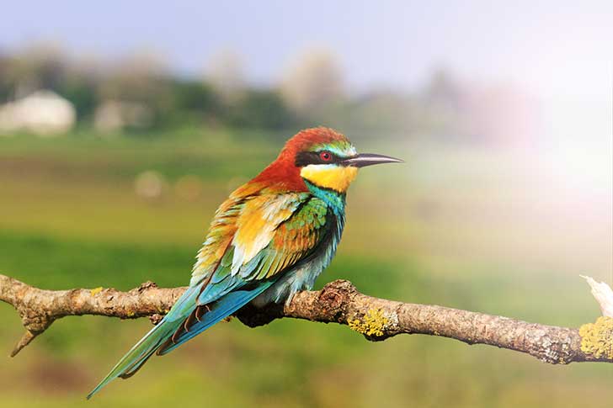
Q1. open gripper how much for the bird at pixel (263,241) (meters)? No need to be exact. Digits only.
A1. 0.08

